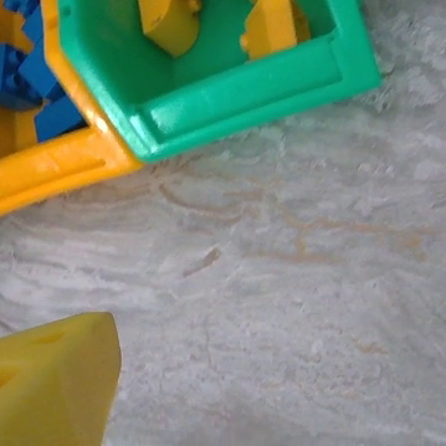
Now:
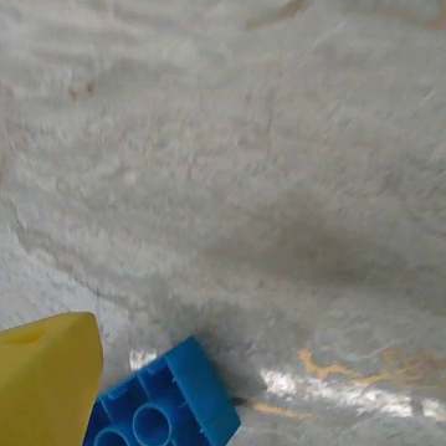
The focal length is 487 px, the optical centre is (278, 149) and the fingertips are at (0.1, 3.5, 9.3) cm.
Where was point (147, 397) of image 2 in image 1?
out of view
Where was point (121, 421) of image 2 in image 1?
out of view
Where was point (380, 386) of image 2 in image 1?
out of view
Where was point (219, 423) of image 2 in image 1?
out of view
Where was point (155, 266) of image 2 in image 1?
out of view
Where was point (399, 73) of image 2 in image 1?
[281, 295]
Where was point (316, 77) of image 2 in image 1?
[231, 304]
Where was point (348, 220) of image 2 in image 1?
[267, 406]
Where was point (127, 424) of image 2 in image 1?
out of view
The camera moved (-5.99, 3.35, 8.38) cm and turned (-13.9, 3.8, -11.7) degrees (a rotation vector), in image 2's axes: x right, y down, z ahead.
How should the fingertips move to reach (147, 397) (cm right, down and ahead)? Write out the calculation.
Same point in image 1: out of view, so can't triangulate
Estimated depth ≈ 14.7 cm
Right of the camera = (x - centre x) × depth / focal length = (147 - 278) × 14.7 / 487 = -4.0 cm
Down from the camera = (y - centre y) × depth / focal length = (397 - 149) × 14.7 / 487 = 7.5 cm
From the fingertips = (right, down, depth) - fingertips = (-4.0, 7.5, 14.7) - (0.1, 3.5, 9.3) = (-4.1, 4.0, 5.4) cm
Is that point where the fingertips would close? no
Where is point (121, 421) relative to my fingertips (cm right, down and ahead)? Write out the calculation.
Same point in image 1: out of view, so can't triangulate
Estimated depth ≈ 14.5 cm
Right of the camera ≈ -4.8 cm
Down from the camera ≈ 8.2 cm
From the fingertips = (right, down, depth) - fingertips = (-4.8, 8.2, 14.5) - (0.1, 3.5, 9.3) = (-4.9, 4.7, 5.2) cm
Is that point where the fingertips would close? no
